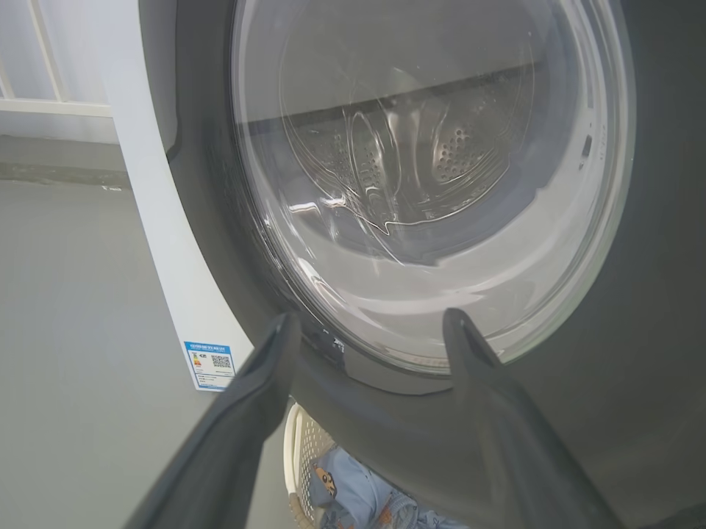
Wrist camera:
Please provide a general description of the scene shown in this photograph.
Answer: The photograph shows a close view of a front-loading washing machine with a round, transparent door, with the two dark fingers of a gripper in the foreground. A light-coloured basket holding blue fabric is partly visible at the bottom. A plain grey surface and white bars appear on the left.
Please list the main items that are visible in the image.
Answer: Washing machine, gripper fingers, basket, blue fabric, label, white bars
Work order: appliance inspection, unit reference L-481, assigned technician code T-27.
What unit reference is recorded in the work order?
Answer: The unit reference recorded in the work order is L-481.
What's the depth of the washing machine near (153, 220) in this frame? Give it in mm. A rough figure will do.
Answer: about 415 mm
Out of the point at (552, 167) and the point at (184, 424), which is closer in?
Answer: the point at (552, 167)
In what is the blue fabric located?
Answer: The blue fabric is in the light-coloured basket.
